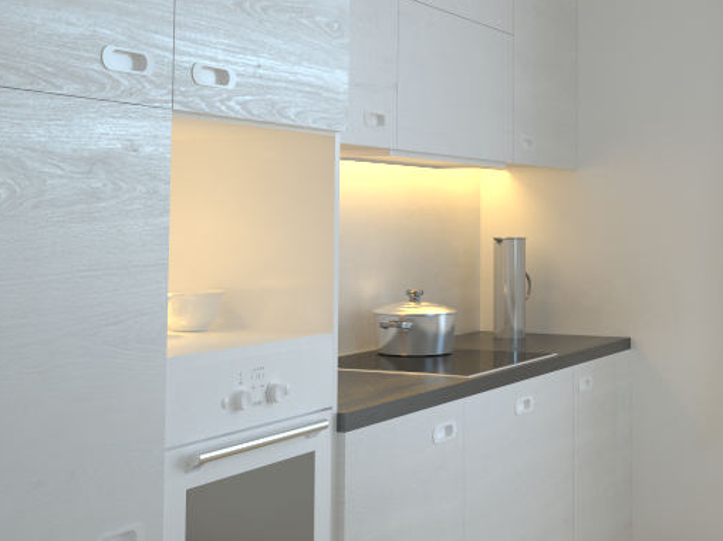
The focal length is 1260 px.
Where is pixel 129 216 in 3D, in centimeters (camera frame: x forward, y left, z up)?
(211, 38, 9)

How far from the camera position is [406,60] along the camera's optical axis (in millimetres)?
3370

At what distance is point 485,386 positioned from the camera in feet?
11.1

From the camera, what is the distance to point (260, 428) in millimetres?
2498

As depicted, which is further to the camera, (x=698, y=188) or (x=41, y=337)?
(x=698, y=188)

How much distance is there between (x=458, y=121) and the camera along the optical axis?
3658mm

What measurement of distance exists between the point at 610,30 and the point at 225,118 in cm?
247

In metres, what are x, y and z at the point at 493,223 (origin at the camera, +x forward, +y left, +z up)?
(4.72, -0.50, 0.18)

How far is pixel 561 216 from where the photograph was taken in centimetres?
459

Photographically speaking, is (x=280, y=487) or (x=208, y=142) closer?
(x=280, y=487)

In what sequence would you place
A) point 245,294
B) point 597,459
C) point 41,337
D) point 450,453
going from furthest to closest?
1. point 597,459
2. point 450,453
3. point 245,294
4. point 41,337

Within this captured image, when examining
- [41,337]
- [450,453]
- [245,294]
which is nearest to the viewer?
[41,337]

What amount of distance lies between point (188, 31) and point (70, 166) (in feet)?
1.25

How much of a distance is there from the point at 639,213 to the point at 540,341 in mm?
593

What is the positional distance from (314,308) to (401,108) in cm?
82

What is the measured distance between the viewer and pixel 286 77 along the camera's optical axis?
8.20ft

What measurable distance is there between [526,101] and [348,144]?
116 cm

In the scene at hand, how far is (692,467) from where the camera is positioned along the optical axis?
438 centimetres

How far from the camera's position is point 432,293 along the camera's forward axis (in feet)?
14.5

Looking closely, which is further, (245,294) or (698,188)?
(698,188)

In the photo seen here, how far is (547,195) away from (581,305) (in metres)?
0.42

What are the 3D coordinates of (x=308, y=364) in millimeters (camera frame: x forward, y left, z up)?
(2643, 106, -190)

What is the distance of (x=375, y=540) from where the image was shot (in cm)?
287
